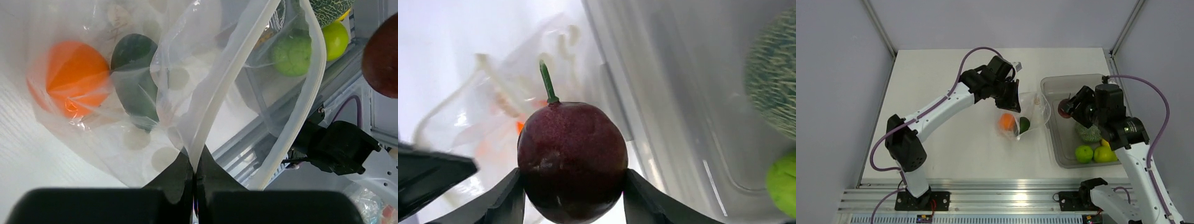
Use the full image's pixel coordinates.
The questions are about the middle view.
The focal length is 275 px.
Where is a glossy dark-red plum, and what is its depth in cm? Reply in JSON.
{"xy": [572, 163], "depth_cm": 11.9}
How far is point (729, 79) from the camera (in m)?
0.310
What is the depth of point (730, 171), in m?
0.319
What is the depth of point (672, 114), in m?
0.350
